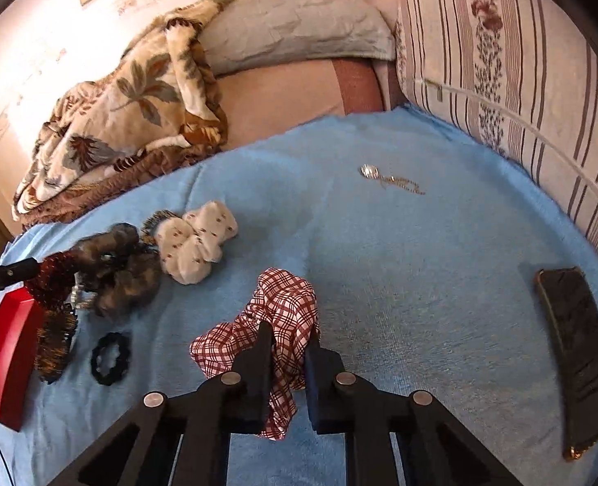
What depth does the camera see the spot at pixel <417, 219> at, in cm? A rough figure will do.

about 22 cm

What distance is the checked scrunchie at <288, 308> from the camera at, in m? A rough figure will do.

about 0.12 m

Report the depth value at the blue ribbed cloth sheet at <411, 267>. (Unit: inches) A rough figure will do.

about 7 in

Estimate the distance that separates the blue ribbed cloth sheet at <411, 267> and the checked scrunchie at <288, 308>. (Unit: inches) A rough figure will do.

about 4 in

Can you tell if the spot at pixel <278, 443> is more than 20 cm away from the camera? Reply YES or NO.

NO

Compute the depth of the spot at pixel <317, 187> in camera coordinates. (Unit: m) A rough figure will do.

about 0.28 m

